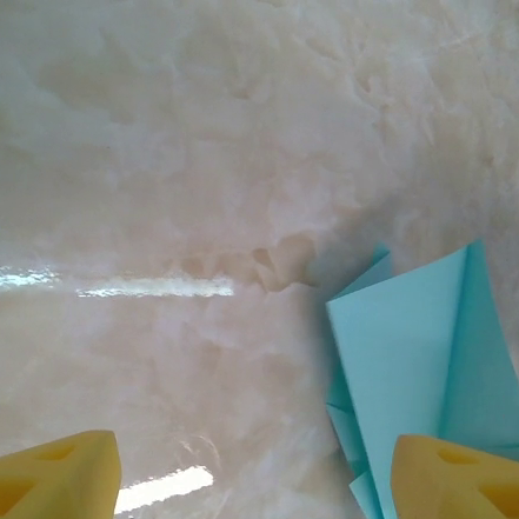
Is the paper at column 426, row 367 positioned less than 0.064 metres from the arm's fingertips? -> nope
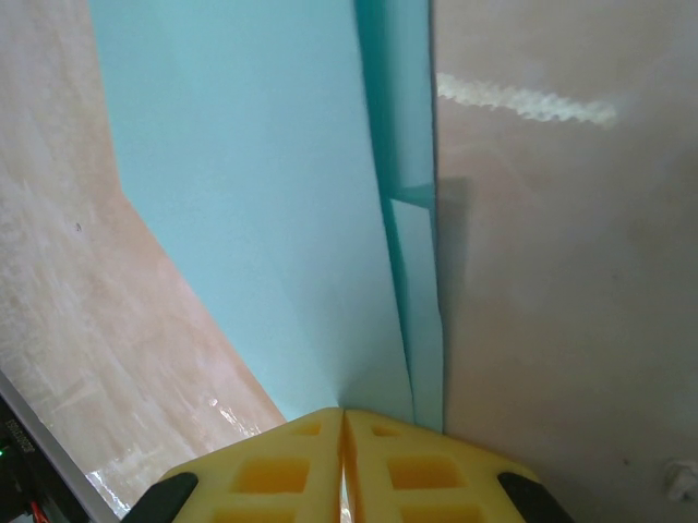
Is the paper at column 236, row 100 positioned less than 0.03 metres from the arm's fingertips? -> nope
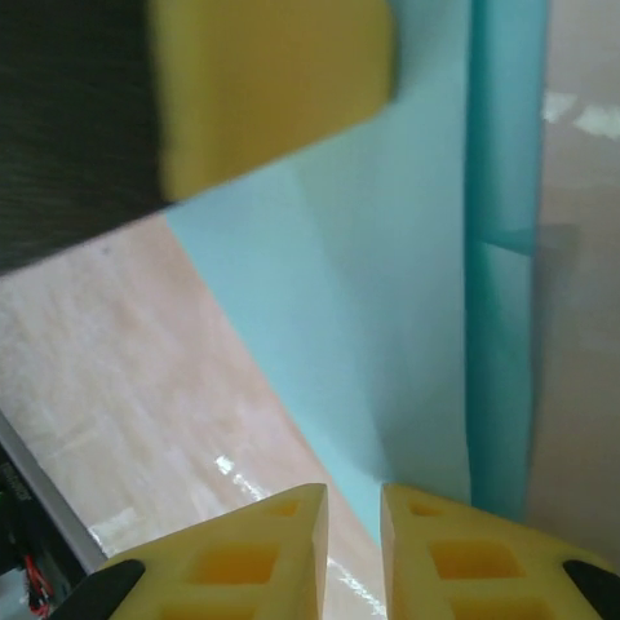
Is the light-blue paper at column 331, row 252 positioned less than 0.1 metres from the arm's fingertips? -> yep
